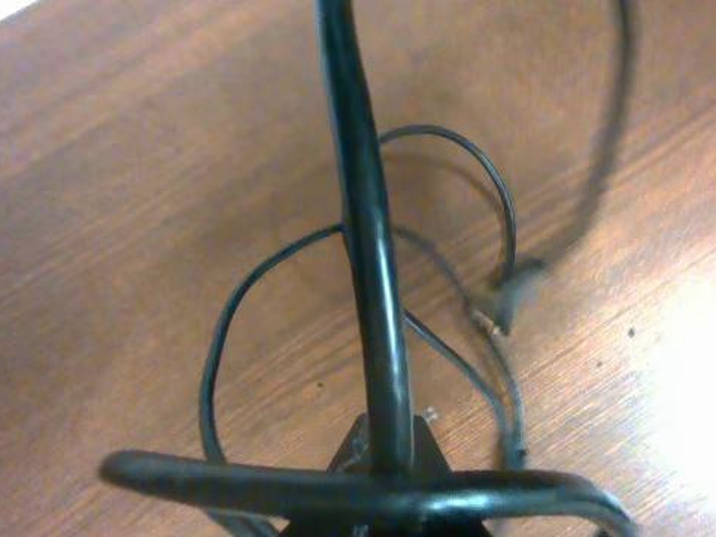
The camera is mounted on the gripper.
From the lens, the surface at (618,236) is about 31.9 cm away.
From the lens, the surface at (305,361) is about 32.8 cm away.
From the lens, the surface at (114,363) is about 34.7 cm away.
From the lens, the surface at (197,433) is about 32.6 cm away.
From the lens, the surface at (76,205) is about 38.4 cm away.
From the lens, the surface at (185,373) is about 33.7 cm away.
